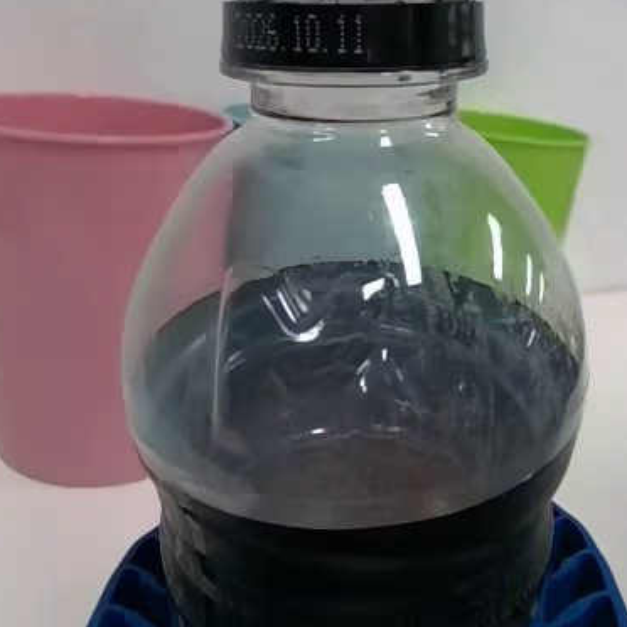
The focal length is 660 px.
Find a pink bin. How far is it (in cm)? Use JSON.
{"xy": [59, 221], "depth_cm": 34.8}
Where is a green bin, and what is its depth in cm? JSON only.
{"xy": [551, 164], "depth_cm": 51.5}
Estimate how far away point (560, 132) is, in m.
0.614
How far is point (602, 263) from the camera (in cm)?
82.8
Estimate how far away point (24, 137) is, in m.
0.325
